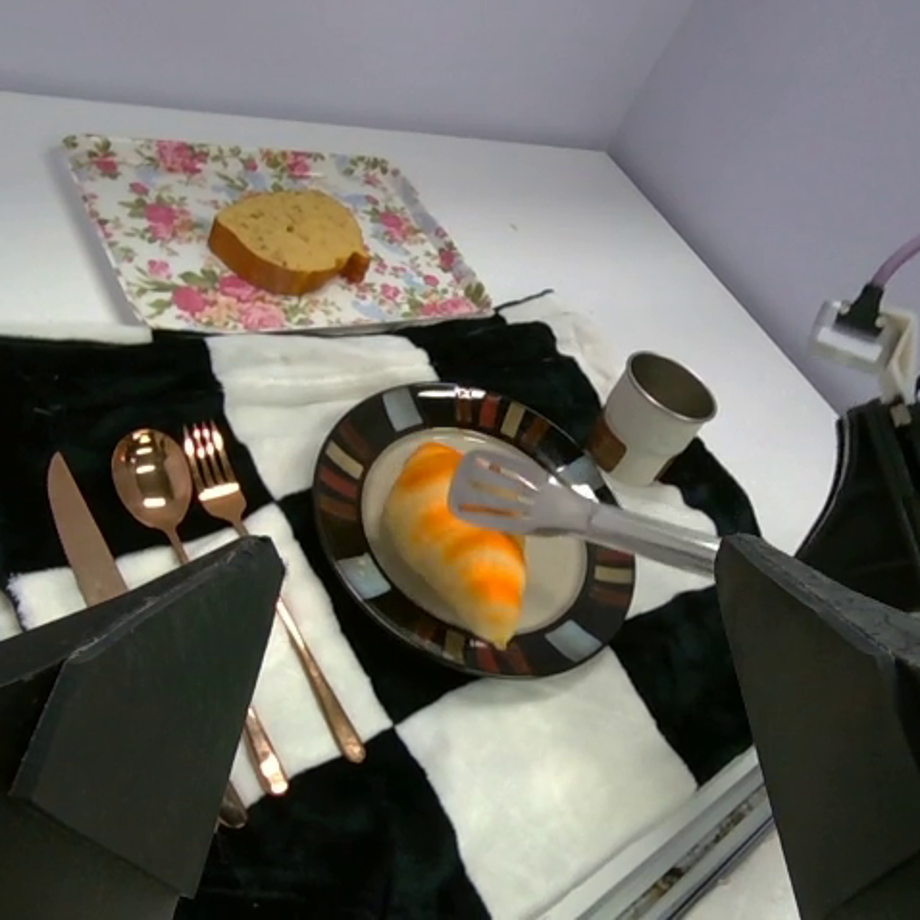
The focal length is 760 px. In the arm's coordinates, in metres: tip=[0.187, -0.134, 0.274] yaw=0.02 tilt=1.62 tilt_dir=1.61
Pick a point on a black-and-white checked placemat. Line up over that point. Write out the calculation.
Black-and-white checked placemat: pixel (499, 790)
Going straight down, the gripper lands at: (253, 869)
Error right in the image: about 0.116 m
Error up in the image: about 0.051 m
Image right, in the arm's axes = (cos(yaw), sin(yaw)) = (cos(0.02), sin(0.02)) = (1.000, 0.020)
Image up, in the arm's axes = (-sin(yaw), cos(yaw)) = (-0.020, 1.000)
Move = error right * image right + error up * image up = 0.116 * (1.000, 0.020) + 0.051 * (-0.020, 1.000) = (0.115, 0.053) m
Target = tip + move = (0.187, -0.134) + (0.115, 0.053) = (0.302, -0.081) m
Length of the move = sqrt(0.115^2 + 0.053^2) = 0.127 m
Already lined up (within 0.02 m)? 0.127 >= 0.02, so no
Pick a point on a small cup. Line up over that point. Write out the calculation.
Small cup: pixel (657, 408)
Going straight down, the gripper lands at: (253, 869)
Error right in the image: about 0.200 m
Error up in the image: about 0.303 m
Image right, in the arm's axes = (cos(yaw), sin(yaw)) = (cos(0.02), sin(0.02)) = (1.000, 0.020)
Image up, in the arm's axes = (-sin(yaw), cos(yaw)) = (-0.020, 1.000)
Move = error right * image right + error up * image up = 0.200 * (1.000, 0.020) + 0.303 * (-0.020, 1.000) = (0.194, 0.307) m
Target = tip + move = (0.187, -0.134) + (0.194, 0.307) = (0.381, 0.173) m
Length of the move = sqrt(0.194^2 + 0.307^2) = 0.363 m
Already lined up (within 0.02 m)? 0.363 >= 0.02, so no
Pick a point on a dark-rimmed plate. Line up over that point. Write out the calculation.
Dark-rimmed plate: pixel (580, 584)
Going straight down, the gripper lands at: (253, 869)
Error right in the image: about 0.169 m
Error up in the image: about 0.189 m
Image right, in the arm's axes = (cos(yaw), sin(yaw)) = (cos(0.02), sin(0.02)) = (1.000, 0.020)
Image up, in the arm's axes = (-sin(yaw), cos(yaw)) = (-0.020, 1.000)
Move = error right * image right + error up * image up = 0.169 * (1.000, 0.020) + 0.189 * (-0.020, 1.000) = (0.165, 0.192) m
Target = tip + move = (0.187, -0.134) + (0.165, 0.192) = (0.352, 0.058) m
Length of the move = sqrt(0.165^2 + 0.192^2) = 0.253 m
Already lined up (within 0.02 m)? 0.253 >= 0.02, so no
